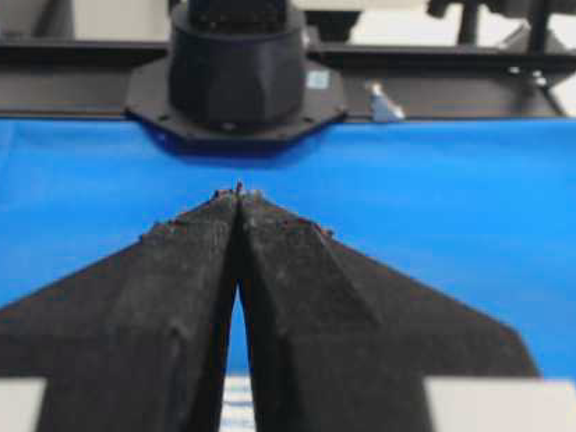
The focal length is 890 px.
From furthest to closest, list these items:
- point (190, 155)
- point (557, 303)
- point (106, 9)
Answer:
point (106, 9) → point (190, 155) → point (557, 303)

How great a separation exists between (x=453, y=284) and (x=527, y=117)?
31.1 cm

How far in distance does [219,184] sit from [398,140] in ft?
0.575

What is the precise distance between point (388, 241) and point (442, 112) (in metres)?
0.254

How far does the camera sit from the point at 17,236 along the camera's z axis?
0.655m

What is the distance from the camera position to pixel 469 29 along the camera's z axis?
2.060m

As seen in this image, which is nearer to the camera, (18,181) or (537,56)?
(18,181)

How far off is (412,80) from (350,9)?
1.866 feet

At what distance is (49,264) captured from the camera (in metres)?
0.627

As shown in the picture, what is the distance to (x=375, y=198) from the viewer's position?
723 mm

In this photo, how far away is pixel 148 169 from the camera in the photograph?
2.449ft

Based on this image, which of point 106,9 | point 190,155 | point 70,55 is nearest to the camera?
point 190,155

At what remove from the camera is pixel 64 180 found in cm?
72.7

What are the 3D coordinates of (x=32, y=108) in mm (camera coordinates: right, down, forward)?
(-247, -105, 842)

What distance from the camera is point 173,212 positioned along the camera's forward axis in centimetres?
69.1

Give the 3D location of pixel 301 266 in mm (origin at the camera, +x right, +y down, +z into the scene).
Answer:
(2, 6, 107)

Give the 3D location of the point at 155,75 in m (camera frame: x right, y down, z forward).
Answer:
(-0.132, -0.140, 0.874)

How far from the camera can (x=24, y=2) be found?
1559 millimetres

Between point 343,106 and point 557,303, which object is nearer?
point 557,303

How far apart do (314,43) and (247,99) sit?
0.725 feet

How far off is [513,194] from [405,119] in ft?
0.513

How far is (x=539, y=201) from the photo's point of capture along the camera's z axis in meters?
0.728

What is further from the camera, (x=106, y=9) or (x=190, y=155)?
(x=106, y=9)
